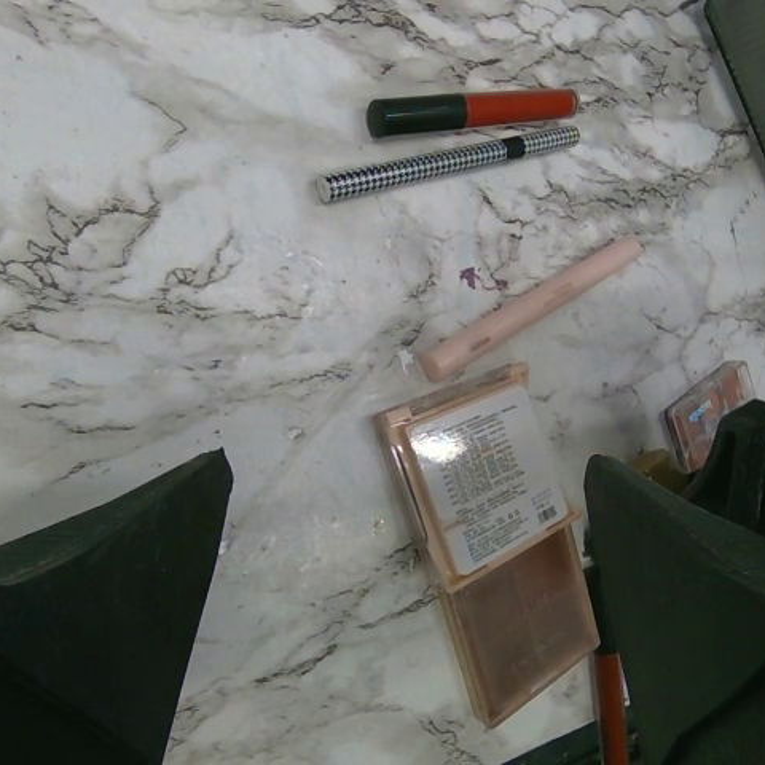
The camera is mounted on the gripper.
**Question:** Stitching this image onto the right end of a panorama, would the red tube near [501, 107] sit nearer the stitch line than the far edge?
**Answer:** No

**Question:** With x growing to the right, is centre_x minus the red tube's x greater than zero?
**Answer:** No

